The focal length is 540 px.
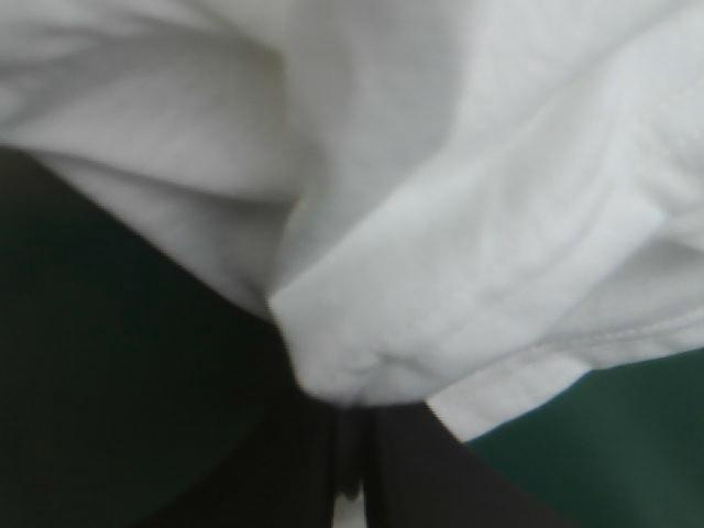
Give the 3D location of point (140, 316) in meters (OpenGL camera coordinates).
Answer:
(-0.037, -0.014, -0.099)

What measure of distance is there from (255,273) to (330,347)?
1.9cm

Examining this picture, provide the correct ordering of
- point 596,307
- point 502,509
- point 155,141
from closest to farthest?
point 502,509 → point 155,141 → point 596,307

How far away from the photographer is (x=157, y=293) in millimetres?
97

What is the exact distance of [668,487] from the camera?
0.15m

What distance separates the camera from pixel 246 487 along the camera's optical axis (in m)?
0.07

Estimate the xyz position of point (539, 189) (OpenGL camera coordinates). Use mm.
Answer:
(33, 8, -93)

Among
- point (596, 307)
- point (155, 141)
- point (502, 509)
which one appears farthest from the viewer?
point (596, 307)

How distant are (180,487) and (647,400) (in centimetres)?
11.0

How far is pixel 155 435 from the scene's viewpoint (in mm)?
113

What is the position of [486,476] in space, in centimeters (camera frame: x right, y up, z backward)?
(1.8, -3.0, -6.9)

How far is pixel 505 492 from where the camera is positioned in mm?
65

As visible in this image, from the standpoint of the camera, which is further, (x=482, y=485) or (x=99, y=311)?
(x=99, y=311)

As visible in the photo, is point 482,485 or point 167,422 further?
point 167,422

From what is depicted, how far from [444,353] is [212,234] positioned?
45 millimetres

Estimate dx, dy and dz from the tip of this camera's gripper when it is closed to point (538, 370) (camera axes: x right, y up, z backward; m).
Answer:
(0.041, 0.002, -0.003)

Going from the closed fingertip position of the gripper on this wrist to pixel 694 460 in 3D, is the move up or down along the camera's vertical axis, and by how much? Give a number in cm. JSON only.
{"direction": "down", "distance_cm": 2.7}

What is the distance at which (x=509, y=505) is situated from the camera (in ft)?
0.20

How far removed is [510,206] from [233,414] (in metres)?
0.07

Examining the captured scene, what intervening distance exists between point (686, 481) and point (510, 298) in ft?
0.32

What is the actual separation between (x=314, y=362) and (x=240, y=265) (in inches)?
0.84

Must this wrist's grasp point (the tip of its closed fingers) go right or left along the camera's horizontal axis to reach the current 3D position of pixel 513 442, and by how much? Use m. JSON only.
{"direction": "right", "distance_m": 0.038}

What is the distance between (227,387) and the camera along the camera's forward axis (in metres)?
0.11

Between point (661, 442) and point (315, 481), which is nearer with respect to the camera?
point (315, 481)

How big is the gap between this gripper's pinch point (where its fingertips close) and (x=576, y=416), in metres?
0.06

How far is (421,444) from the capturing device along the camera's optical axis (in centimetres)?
7.7

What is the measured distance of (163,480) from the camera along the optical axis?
0.12 m
